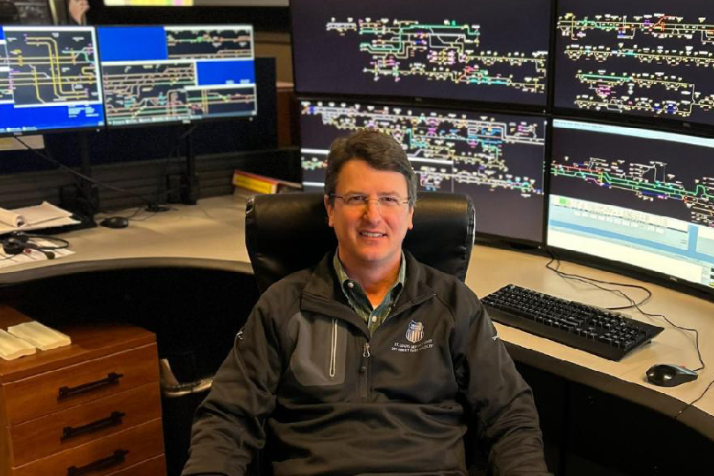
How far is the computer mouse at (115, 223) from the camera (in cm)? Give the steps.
Edge pixels: (99, 222), (129, 222)
Physical span ≈ 10.2 cm
Span in pixels = 129 − 99 = 30 px
Focal length ≈ 830 px
Depth = focal length × physical span ÷ span in pixels = 830 × 10.2 ÷ 30 = 282.2 cm
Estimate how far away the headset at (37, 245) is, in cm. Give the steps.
Edge pixels: (0, 242), (69, 246)
Physical span ≈ 21.5 cm
Span in pixels = √((69 − 0)² + (246 − 242)²) = 69 px
Depth = focal length × physical span ÷ span in pixels = 830 × 21.5 ÷ 69 = 258.6 cm
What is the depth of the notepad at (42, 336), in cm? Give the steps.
Edge pixels: (7, 329), (71, 343)
Physical span ≈ 18.7 cm
Span in pixels = √((71 − 7)² + (343 − 329)²) = 66 px
Depth = focal length × physical span ÷ span in pixels = 830 × 18.7 ÷ 66 = 235.2 cm
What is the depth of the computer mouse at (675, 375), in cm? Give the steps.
Edge pixels: (645, 375), (698, 375)
Physical span ≈ 10.8 cm
Span in pixels = 698 − 645 = 53 px
Depth = focal length × physical span ÷ span in pixels = 830 × 10.8 ÷ 53 = 169.1 cm
